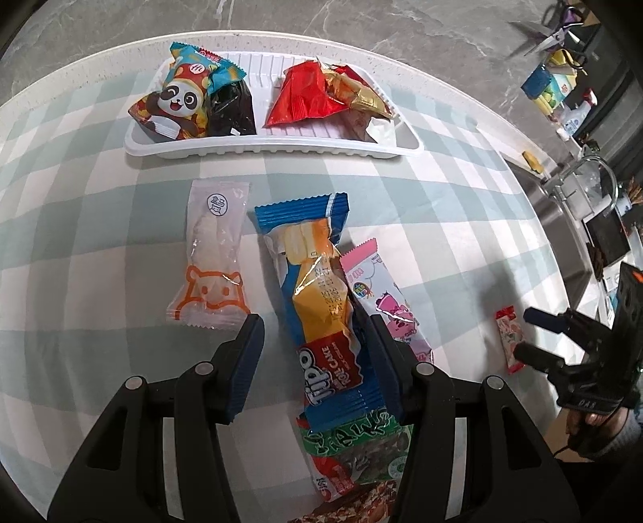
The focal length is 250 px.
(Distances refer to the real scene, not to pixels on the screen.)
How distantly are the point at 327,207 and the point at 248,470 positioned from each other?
0.509 feet

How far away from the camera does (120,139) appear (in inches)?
6.04

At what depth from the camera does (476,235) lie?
223 mm

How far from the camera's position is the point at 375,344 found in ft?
0.292

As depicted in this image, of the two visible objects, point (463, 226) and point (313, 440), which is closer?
point (313, 440)

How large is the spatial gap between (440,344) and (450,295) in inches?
1.66

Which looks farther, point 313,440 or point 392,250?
point 392,250

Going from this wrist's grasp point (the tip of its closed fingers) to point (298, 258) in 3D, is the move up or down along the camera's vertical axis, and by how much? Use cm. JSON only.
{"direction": "up", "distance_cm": 3.7}

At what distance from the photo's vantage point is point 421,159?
252 millimetres

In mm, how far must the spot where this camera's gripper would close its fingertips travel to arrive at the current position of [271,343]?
26

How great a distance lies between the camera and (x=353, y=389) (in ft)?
0.353

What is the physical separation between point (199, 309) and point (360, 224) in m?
0.125

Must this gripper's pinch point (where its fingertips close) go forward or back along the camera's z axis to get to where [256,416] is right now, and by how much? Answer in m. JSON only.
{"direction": "back", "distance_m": 0.020}

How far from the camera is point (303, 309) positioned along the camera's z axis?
119 mm

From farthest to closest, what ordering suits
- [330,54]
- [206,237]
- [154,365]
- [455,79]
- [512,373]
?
[455,79] → [330,54] → [512,373] → [206,237] → [154,365]

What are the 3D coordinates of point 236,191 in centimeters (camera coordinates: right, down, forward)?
(-5.6, -5.0, 16.3)

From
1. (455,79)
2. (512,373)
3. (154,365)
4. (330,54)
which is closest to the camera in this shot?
(154,365)

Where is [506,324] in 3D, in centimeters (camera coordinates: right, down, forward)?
(18.3, 5.9, 18.2)

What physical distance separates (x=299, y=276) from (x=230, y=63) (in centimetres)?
20.2

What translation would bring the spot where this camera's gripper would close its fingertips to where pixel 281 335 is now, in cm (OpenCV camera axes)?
(-1.9, 0.5, 0.4)

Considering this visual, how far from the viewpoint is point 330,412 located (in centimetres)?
10.4

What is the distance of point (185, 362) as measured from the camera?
0.366 ft

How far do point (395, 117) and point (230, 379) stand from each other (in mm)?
289

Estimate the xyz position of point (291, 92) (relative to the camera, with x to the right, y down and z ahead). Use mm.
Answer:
(-23, -163, 197)

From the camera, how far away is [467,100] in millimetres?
351

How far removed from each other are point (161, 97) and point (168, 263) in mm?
123
